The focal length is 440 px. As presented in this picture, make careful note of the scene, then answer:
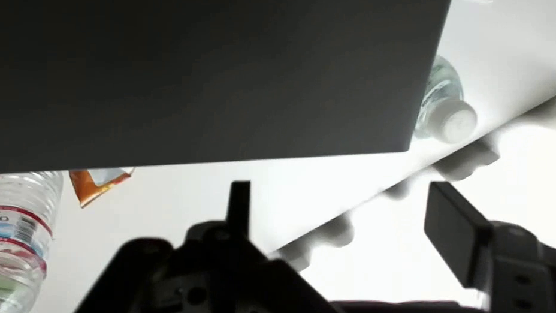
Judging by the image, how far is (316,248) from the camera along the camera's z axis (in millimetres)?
574

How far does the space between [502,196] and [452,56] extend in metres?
0.18

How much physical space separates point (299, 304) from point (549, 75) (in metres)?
0.60

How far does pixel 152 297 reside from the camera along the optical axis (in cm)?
9.8

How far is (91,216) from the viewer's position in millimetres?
467

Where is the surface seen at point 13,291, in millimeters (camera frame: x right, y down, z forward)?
(-170, 86, 276)

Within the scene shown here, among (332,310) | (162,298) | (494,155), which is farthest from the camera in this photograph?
(494,155)

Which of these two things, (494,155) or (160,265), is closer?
(160,265)

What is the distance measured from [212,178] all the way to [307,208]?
0.13m

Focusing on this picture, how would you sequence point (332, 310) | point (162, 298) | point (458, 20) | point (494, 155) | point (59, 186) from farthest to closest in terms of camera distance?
point (494, 155)
point (458, 20)
point (59, 186)
point (162, 298)
point (332, 310)

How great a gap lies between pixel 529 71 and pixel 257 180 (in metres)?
0.36

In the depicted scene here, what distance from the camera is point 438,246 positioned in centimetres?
15.8

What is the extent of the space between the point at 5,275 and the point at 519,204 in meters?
0.51

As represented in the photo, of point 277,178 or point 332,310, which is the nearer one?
point 332,310

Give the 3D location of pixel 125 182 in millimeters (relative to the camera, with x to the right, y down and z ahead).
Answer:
(-163, 28, 464)

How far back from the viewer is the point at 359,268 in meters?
0.54

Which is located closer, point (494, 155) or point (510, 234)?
point (510, 234)

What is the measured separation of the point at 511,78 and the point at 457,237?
1.580 feet

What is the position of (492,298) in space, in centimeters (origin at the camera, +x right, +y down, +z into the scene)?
(4.3, 2.8, 9.0)

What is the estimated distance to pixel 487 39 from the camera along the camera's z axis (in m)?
0.51

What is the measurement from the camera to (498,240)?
0.399 feet

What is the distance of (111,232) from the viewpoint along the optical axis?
48.2 centimetres

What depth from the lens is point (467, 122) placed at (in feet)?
0.88
